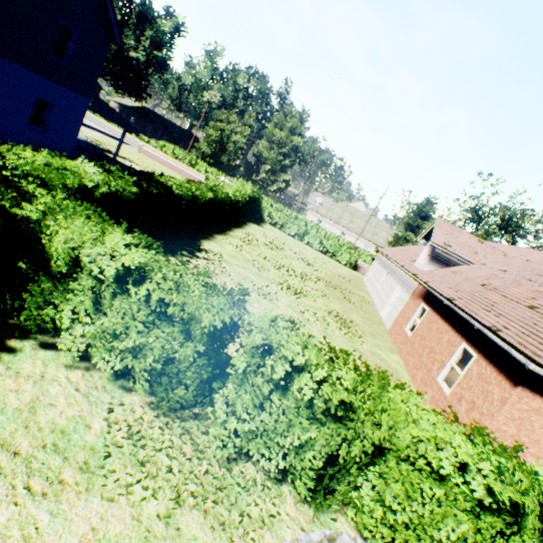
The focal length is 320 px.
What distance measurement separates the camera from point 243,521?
14.7ft

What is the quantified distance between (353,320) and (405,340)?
2689mm

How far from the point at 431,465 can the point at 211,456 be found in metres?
3.27

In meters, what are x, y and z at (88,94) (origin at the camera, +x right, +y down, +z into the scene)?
(-10.05, -9.75, 17.68)

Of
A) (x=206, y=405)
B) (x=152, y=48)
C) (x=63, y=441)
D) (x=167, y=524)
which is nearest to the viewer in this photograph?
(x=167, y=524)

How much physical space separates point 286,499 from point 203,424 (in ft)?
5.76

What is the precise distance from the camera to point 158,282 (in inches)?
201

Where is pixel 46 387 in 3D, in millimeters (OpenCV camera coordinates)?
(-3349, 1722, 4904)

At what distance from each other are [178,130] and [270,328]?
7734 centimetres

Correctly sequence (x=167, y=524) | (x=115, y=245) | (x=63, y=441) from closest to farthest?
(x=167, y=524) < (x=63, y=441) < (x=115, y=245)

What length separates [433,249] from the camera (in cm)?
2008

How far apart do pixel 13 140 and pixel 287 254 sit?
17023 millimetres

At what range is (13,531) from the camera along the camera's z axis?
130 inches

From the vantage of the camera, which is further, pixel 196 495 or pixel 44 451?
pixel 196 495

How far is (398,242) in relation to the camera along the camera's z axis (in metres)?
33.0

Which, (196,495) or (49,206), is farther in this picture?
(49,206)

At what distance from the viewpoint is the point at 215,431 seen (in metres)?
5.27

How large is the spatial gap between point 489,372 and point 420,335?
5170 mm

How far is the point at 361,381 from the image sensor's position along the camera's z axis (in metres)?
4.83

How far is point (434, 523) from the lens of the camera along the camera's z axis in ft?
15.7

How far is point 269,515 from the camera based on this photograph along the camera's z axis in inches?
186

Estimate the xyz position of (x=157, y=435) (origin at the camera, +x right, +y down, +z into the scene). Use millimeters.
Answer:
(-1753, 2532, 5066)

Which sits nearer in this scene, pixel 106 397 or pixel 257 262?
pixel 106 397
